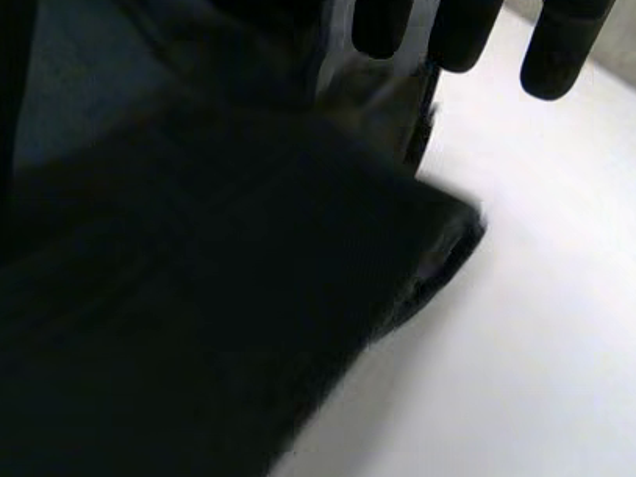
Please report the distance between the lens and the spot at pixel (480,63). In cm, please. Maybe 38.6 centimetres.
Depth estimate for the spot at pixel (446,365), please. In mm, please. Estimated at 167 millimetres.
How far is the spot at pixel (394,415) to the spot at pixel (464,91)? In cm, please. Looks like 23.2 centimetres.
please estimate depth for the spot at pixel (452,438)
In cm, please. Looks like 15.0 centimetres.
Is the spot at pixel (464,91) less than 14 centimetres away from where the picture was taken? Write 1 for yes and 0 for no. 0
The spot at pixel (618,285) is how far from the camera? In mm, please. Looks like 240 millimetres.
